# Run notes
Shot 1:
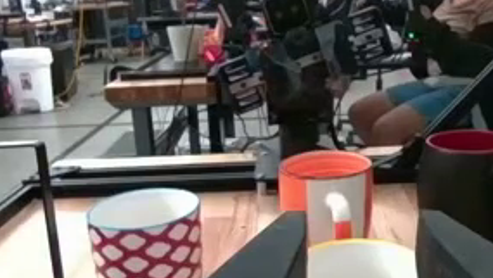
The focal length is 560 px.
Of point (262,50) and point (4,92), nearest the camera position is point (262,50).
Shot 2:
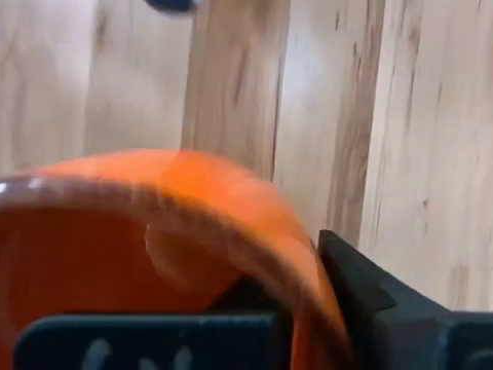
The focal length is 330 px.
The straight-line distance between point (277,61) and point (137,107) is 2.7 inches.
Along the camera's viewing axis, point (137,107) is 6.2 inches out.
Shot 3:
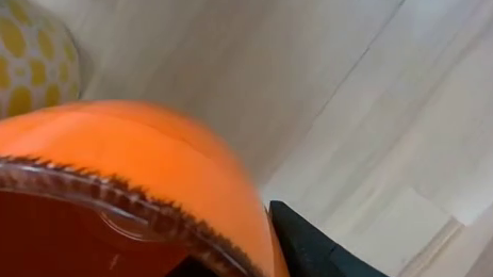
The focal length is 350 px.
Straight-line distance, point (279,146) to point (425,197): 3.5 inches.
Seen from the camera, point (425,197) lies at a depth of 7.8 inches.
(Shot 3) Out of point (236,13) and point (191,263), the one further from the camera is point (236,13).
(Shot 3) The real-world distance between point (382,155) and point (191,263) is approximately 6.2 inches.
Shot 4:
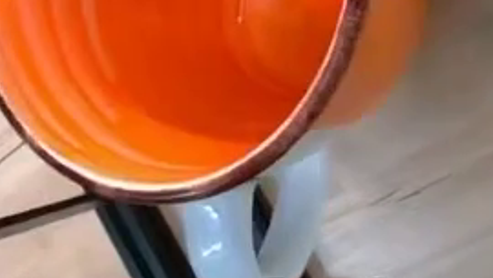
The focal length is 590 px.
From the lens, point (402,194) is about 9.4 inches away.
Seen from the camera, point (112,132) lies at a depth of 5.4 inches.
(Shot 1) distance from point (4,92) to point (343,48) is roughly 192.8 inches
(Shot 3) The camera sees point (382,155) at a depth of 7.7 inches.
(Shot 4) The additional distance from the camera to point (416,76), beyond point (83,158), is 4.2 inches.
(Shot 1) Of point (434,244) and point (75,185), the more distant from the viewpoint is point (75,185).
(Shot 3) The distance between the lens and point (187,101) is 7.8 inches.
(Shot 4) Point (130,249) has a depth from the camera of 11.2 inches.
